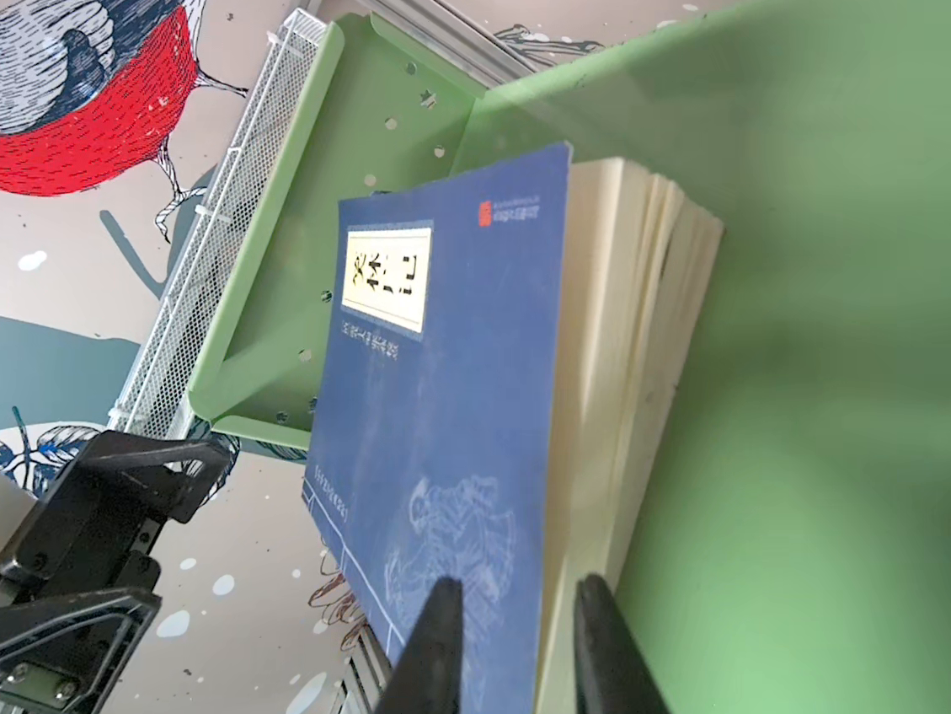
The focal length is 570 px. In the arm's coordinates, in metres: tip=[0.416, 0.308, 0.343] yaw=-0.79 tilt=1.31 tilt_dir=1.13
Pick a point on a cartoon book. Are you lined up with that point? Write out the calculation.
Cartoon book: pixel (522, 277)
Where the gripper would land if it went straight down: (702, 633)
Error right in the image: about 0.003 m
Error up in the image: about 0.063 m
Image right, in the arm's axes = (cos(yaw), sin(yaw)) = (cos(-0.79), sin(-0.79)) = (0.704, -0.710)
Image up, in the arm's axes = (-sin(yaw), cos(yaw)) = (0.710, 0.704)
Move = error right * image right + error up * image up = 0.003 * (0.704, -0.710) + 0.063 * (0.710, 0.704) = (0.047, 0.042) m
New position = tip + move = (0.416, 0.308) + (0.047, 0.042) = (0.463, 0.350) m
Distance to move = sqrt(0.047^2 + 0.042^2) = 0.063 m
Lined up (within 0.02 m)? 0.063 >= 0.02, so no
